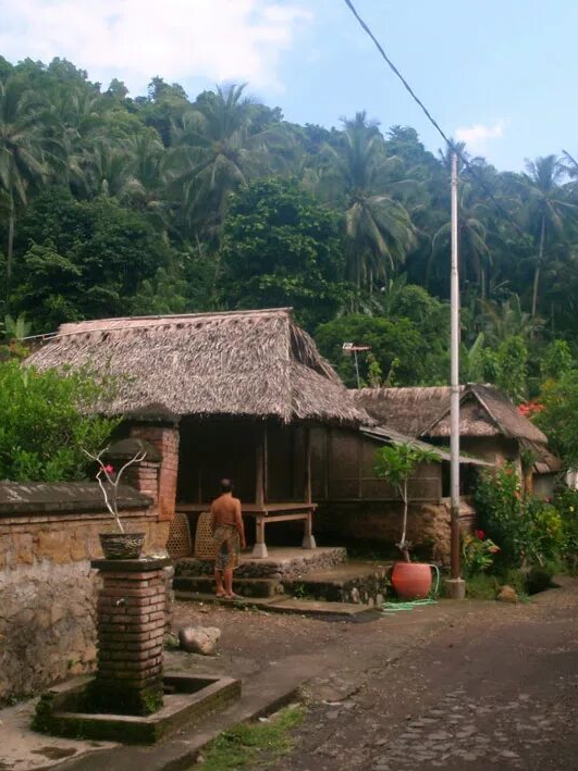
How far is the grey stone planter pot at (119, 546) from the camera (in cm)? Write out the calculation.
Edges: (100, 546), (143, 545)
Real size ~ 30.4 cm
Apparent size = sqrt((143 - 100)**2 + (546 - 545)**2) = 43 px
Focal length ~ 900 px
Depth = focal length * real size / apparent size = 900 * 30.4 / 43 = 636.3 cm
